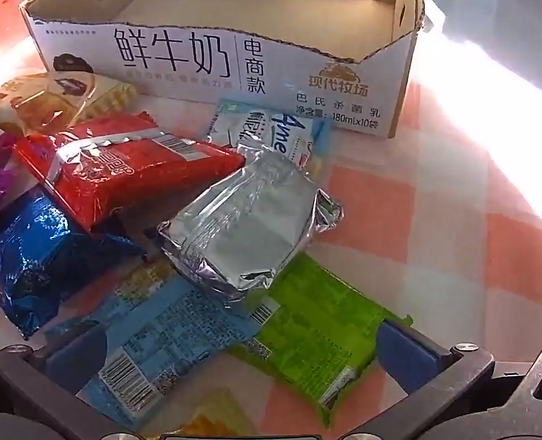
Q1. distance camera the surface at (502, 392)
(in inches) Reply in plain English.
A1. From where the picture was taken, the surface at (502, 392) is about 2.9 in away.

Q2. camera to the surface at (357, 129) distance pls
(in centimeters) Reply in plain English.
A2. The range from the camera to the surface at (357, 129) is 26.7 cm.

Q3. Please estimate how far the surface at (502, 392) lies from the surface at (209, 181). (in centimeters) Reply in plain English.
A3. The surface at (502, 392) and the surface at (209, 181) are 18.2 cm apart.

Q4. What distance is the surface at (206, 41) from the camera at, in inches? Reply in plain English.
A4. The range from the camera to the surface at (206, 41) is 9.4 in.

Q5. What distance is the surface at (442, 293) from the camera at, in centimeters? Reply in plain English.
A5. Relative to the camera, the surface at (442, 293) sits at a depth of 22.5 cm.

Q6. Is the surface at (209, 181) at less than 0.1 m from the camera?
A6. no

